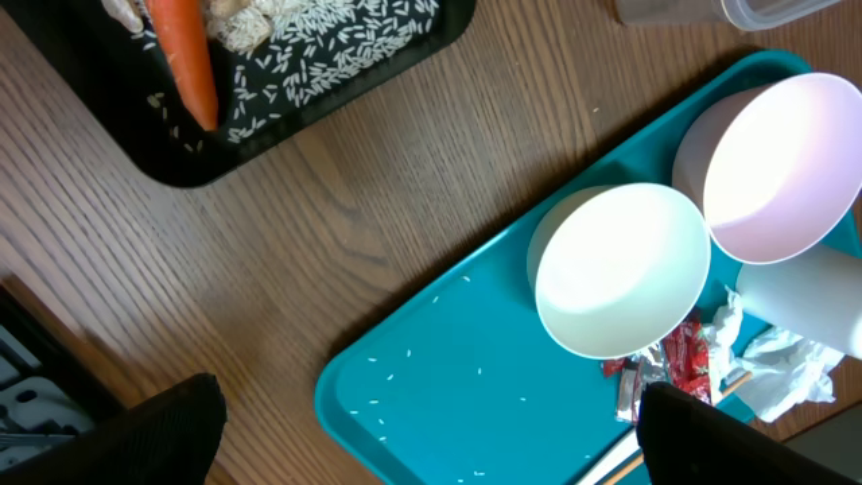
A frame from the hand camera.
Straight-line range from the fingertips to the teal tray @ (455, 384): 24.9 centimeters.
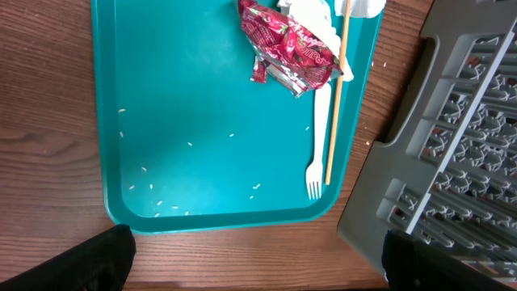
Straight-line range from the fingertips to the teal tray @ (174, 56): 22.9 centimeters.
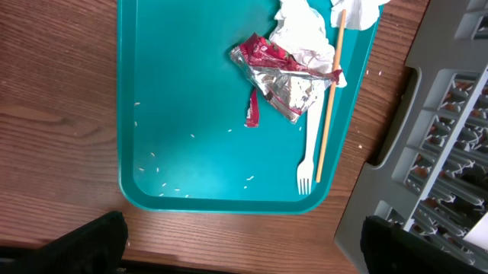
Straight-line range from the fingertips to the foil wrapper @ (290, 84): 23.0 centimeters.
